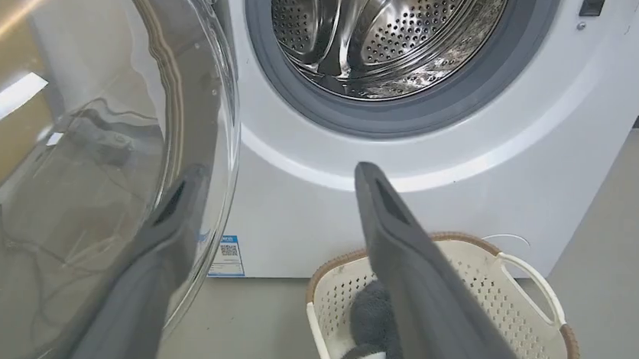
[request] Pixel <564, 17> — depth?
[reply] It's roughly 41.3 centimeters from the lens.
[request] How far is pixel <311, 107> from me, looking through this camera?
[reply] Estimated at 48.0 centimeters.
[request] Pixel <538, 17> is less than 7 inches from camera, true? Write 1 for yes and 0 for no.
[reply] 0
